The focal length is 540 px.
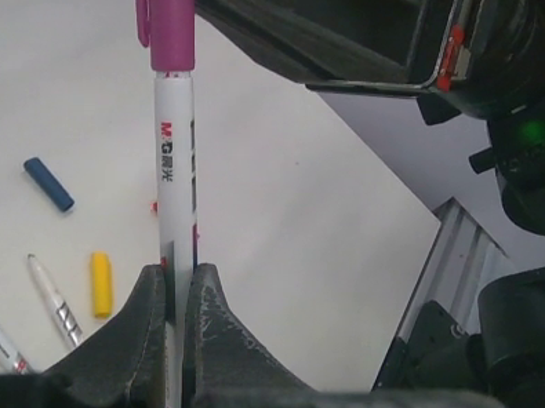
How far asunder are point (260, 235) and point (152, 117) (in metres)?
0.136

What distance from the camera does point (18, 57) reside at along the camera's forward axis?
39.6 centimetres

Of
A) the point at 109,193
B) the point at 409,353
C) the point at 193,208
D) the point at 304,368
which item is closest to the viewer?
the point at 193,208

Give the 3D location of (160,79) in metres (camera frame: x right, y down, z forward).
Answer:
(-0.027, -0.030, 0.125)

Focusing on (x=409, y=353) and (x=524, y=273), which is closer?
(x=524, y=273)

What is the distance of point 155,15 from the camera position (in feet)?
0.407

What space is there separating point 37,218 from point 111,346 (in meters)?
0.278

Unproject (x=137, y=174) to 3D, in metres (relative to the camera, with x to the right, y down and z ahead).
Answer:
(-0.105, -0.023, 0.408)

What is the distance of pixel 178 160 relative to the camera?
130 millimetres

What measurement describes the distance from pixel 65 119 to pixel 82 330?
167 millimetres

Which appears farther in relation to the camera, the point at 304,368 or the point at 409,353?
the point at 409,353

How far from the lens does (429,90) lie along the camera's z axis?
0.170 meters

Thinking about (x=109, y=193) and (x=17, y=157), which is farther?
(x=109, y=193)

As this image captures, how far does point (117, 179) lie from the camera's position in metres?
0.393

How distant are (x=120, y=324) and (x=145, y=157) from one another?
33.8 centimetres

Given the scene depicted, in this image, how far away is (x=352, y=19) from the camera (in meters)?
0.160

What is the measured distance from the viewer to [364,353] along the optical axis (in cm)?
45.8

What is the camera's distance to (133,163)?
0.412m

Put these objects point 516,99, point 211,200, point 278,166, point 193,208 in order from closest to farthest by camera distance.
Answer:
point 193,208 < point 516,99 < point 211,200 < point 278,166

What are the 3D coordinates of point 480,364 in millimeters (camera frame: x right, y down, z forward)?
(151, 117, 413)

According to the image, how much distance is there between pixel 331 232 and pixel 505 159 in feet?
0.874

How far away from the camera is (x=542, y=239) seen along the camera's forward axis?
674 millimetres

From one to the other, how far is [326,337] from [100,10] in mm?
359
